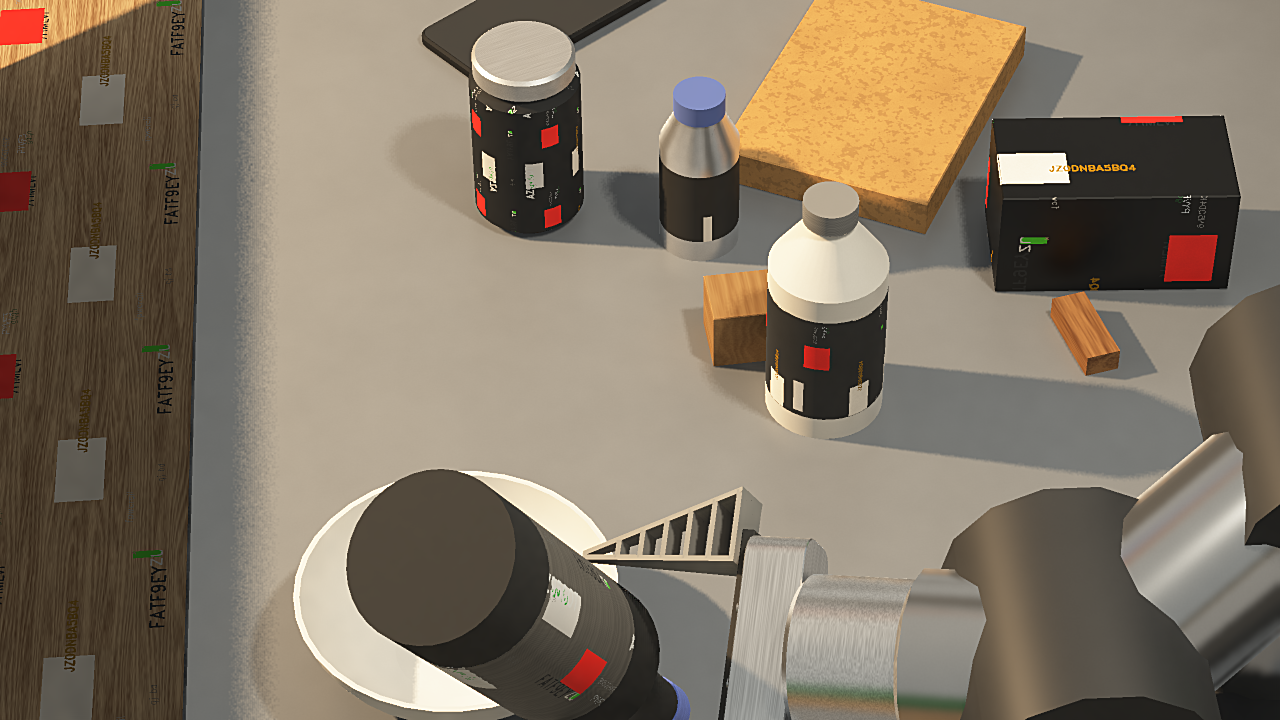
<question>I'd like the distance from the camera to the bottle @ [504, 604]. Use m. Answer in a sentence.</question>
<answer>The bottle @ [504, 604] sits 1.39 metres from the camera.</answer>
<question>Please give distance of the bottle @ [504, 604] from the block @ [1085, 333]. Use m. Answer in a sentence.</question>
<answer>The 3D distance between the bottle @ [504, 604] and the block @ [1085, 333] comes to 0.61 metres.</answer>
<question>Distance from point [166, 257] to point [1051, 202]? Use m. Answer in a sentence.</question>
<answer>The vector from point [1051, 202] to point [166, 257] has a length of 1.17 metres.</answer>
